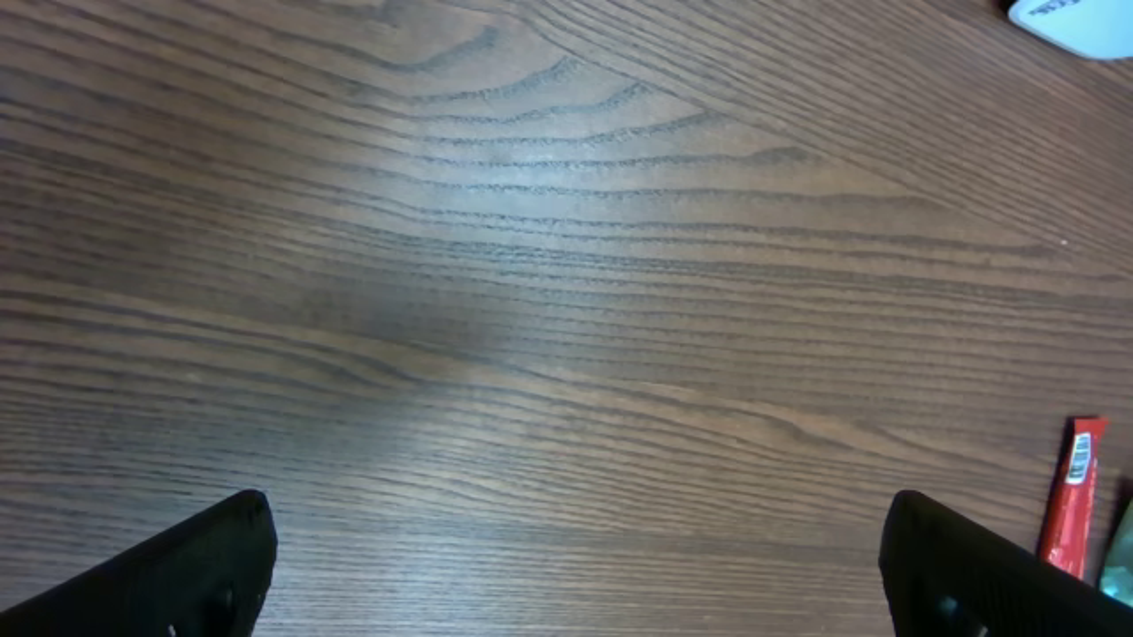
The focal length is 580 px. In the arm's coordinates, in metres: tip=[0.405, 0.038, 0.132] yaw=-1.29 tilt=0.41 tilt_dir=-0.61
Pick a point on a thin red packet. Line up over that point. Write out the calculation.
Thin red packet: pixel (1071, 505)
Going straight down, the gripper lands at: (450, 336)
Error right in the picture ~ 0.398 m
Error up in the picture ~ -0.140 m
Picture right, in the arm's axes = (cos(yaw), sin(yaw)) = (cos(-1.29), sin(-1.29)) = (0.277, -0.961)
Picture up, in the arm's axes = (-sin(yaw), cos(yaw)) = (0.961, 0.277)
Move = error right * picture right + error up * picture up = 0.398 * (0.277, -0.961) + (-0.140) * (0.961, 0.277) = (-0.024, -0.421) m
New position = tip + move = (0.405, 0.038) + (-0.024, -0.421) = (0.381, -0.383) m
Distance to move = sqrt((-0.024)**2 + (-0.421)**2) = 0.422 m
Lined up to begin with (within 0.02 m)? 0.422 >= 0.02, so no
